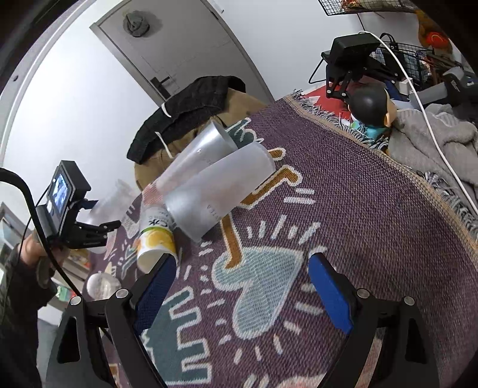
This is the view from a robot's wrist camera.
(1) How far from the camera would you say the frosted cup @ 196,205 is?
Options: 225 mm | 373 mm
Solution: 225 mm
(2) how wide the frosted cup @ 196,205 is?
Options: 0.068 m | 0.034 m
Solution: 0.068 m
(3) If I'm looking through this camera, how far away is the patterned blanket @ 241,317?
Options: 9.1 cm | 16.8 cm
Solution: 16.8 cm
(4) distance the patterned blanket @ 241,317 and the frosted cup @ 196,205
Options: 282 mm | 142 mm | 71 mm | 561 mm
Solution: 142 mm
